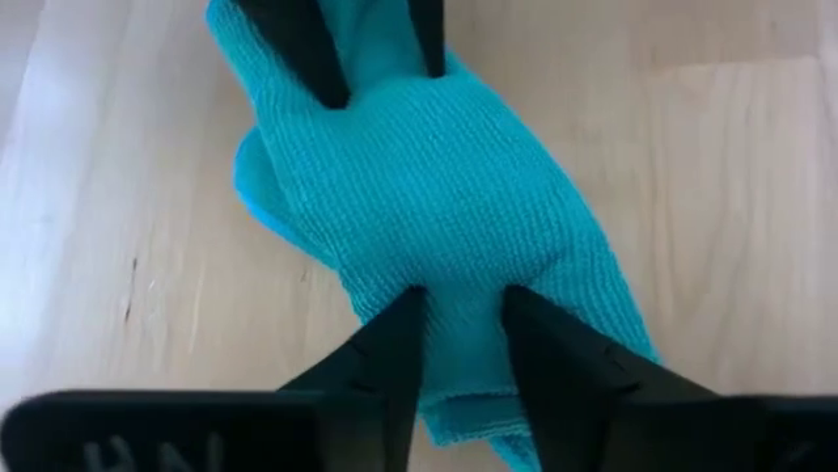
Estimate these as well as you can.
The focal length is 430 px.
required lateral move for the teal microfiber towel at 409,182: left
